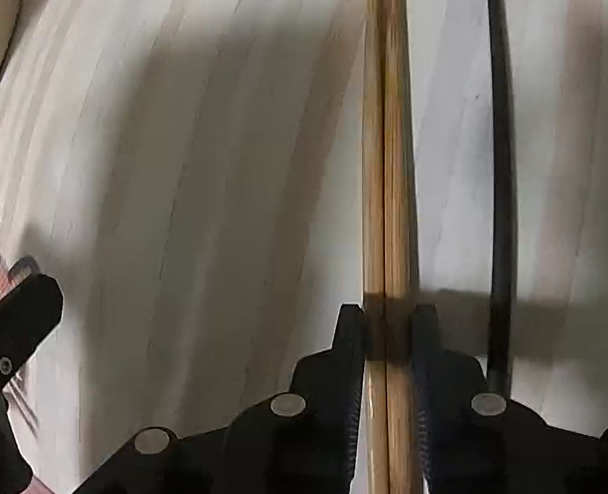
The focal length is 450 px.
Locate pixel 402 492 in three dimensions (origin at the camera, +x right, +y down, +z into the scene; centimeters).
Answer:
(2.3, 6.5, 10.3)

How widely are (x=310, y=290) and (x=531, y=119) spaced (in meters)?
0.080

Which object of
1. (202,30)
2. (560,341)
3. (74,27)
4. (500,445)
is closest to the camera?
(500,445)

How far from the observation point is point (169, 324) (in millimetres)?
151

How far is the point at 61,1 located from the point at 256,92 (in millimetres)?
167

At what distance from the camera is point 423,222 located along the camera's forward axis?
11.9cm

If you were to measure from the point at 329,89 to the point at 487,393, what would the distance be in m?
0.099

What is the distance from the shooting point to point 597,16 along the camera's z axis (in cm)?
9.9

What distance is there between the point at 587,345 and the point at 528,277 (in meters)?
0.025

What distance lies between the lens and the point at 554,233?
10.4 centimetres

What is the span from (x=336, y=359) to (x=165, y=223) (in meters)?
0.089

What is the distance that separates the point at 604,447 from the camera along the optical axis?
0.057 m

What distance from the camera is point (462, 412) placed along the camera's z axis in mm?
72

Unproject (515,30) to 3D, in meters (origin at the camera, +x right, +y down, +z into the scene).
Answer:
(0.061, -0.064, 0.110)

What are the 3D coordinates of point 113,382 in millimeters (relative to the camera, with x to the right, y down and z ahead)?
(-78, 54, 162)

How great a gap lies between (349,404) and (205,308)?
0.256 ft

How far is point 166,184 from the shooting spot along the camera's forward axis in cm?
15.5

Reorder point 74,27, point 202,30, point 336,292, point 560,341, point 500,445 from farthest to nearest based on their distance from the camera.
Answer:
1. point 74,27
2. point 202,30
3. point 336,292
4. point 560,341
5. point 500,445

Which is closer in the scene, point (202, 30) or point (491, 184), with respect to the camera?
point (491, 184)

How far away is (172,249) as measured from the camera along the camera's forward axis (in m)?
0.152

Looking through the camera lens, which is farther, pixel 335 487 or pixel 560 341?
pixel 560 341

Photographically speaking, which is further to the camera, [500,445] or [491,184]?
[491,184]

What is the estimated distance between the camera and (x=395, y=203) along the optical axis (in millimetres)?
115
